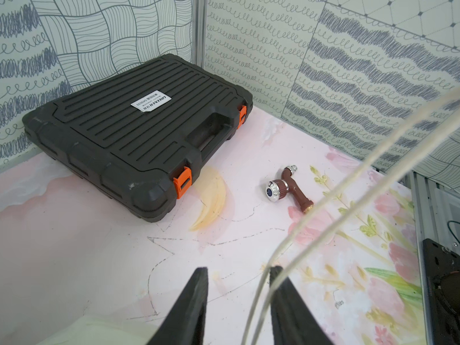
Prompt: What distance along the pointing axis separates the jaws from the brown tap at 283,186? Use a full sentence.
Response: In the pointing direction, the distance still to close between the jaws and the brown tap at 283,186 is 261 mm.

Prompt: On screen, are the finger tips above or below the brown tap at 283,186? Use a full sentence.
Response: The finger tips appear below the brown tap at 283,186 in the camera image.

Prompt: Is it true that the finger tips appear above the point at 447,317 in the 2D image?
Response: Yes.

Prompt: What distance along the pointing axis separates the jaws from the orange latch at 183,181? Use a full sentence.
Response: In the pointing direction, the distance still to close between the jaws and the orange latch at 183,181 is 215 mm.

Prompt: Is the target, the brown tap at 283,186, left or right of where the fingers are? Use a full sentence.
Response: Aligning the TCP with the brown tap at 283,186 requires a shift to the right.

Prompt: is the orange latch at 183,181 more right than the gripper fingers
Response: no

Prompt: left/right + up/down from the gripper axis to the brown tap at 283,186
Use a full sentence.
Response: The gripper should go 88 mm to the right and 113 mm down.

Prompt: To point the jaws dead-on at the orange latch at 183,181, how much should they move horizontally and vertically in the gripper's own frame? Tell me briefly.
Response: Shift 91 mm to the left and 75 mm down.

